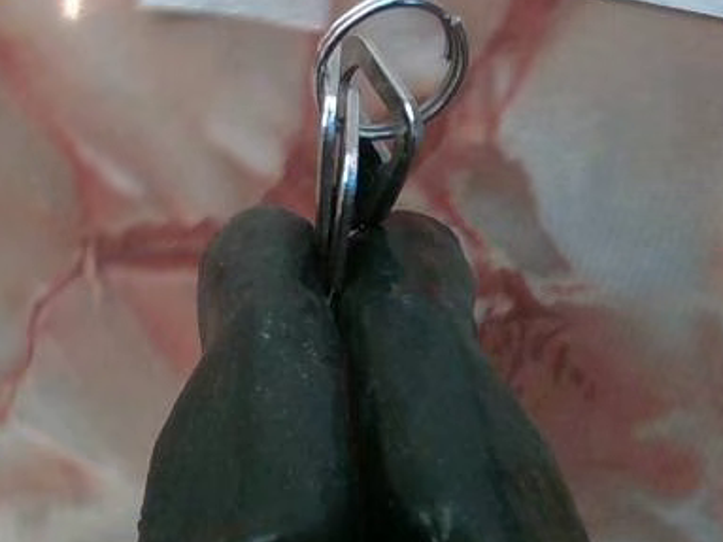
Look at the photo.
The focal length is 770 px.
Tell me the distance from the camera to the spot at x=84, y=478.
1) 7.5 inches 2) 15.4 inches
1
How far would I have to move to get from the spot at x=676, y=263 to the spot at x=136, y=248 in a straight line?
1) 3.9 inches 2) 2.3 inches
1
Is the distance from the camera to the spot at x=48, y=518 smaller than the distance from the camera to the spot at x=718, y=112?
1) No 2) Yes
1
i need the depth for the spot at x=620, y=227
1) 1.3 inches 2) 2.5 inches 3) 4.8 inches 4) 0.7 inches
3
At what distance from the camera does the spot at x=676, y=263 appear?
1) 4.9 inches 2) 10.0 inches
1
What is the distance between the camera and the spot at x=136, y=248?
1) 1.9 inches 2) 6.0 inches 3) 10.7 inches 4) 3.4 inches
2
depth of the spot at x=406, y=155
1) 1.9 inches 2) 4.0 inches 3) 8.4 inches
2
